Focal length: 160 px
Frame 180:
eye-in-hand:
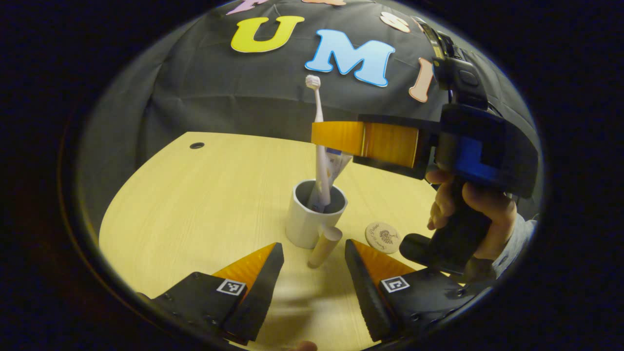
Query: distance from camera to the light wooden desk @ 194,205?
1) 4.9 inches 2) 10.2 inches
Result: 2)
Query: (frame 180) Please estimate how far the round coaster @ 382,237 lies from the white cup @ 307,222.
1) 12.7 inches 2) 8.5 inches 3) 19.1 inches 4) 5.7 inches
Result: 2)
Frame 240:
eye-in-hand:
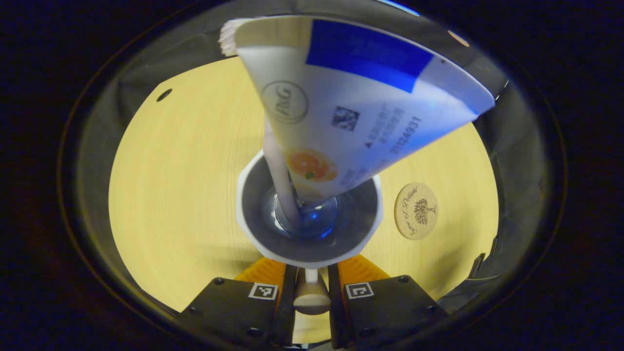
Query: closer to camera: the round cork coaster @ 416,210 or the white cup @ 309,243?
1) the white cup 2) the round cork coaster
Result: 1)
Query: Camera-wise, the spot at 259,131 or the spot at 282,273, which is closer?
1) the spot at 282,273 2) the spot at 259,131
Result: 1)
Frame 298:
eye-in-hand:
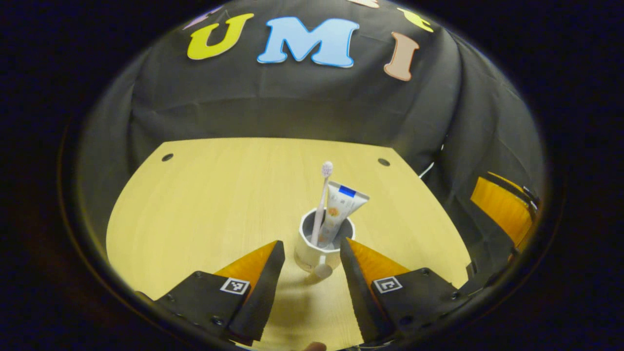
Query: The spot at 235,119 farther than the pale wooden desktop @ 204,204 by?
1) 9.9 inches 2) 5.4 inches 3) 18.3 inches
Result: 1)
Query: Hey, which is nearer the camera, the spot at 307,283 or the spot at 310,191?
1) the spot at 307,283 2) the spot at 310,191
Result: 1)
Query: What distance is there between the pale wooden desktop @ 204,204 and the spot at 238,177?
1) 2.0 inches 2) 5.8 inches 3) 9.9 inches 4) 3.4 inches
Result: 2)
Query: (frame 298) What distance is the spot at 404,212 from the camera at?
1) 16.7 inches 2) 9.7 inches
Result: 1)
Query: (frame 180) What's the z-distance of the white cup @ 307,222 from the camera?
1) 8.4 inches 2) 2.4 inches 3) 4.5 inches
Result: 1)
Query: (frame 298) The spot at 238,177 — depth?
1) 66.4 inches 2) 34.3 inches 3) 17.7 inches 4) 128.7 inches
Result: 3)
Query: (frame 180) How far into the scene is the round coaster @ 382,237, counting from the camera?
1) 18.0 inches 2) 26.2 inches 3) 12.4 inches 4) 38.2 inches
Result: 3)
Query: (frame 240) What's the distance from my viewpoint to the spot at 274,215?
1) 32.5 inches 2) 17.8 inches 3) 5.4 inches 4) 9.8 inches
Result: 3)
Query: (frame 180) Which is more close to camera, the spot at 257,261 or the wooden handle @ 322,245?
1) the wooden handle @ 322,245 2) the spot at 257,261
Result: 2)
